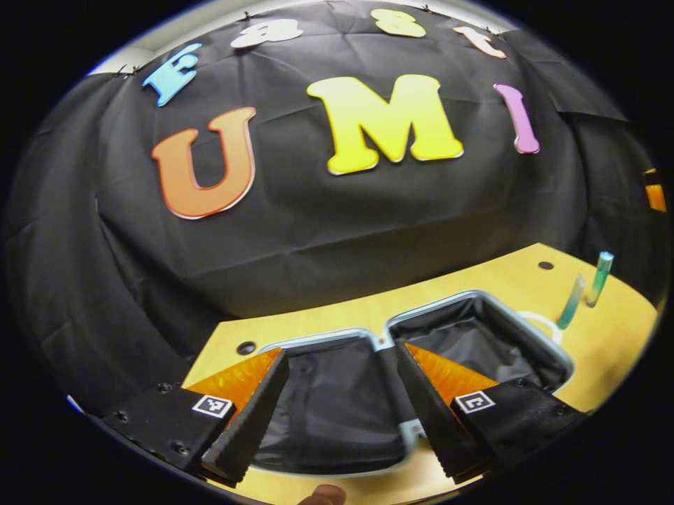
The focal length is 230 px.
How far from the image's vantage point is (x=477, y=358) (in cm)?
26.3

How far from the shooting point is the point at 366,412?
0.201 metres

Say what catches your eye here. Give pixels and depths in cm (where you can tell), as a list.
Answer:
- suitcase (481,301): 33.9 cm
- wooden table (607,343)

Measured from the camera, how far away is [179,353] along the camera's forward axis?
528mm

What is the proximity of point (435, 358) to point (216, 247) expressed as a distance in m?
0.509

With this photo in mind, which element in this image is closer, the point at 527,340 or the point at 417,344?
the point at 527,340

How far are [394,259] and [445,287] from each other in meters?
0.153

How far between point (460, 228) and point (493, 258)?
18.4cm

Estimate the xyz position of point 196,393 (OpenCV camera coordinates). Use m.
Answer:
(-0.061, 0.068, 0.063)

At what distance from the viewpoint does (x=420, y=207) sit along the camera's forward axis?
18.52 inches

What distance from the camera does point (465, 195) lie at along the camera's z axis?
1.531 ft

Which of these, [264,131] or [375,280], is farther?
[375,280]

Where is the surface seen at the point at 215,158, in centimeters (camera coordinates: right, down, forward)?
(-28.3, -24.7, 42.4)

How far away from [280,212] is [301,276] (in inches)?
6.71

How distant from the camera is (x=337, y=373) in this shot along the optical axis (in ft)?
0.909

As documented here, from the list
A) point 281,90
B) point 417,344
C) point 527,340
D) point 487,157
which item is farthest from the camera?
point 487,157

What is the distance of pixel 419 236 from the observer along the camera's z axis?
49.6 cm

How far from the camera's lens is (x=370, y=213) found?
0.471 metres
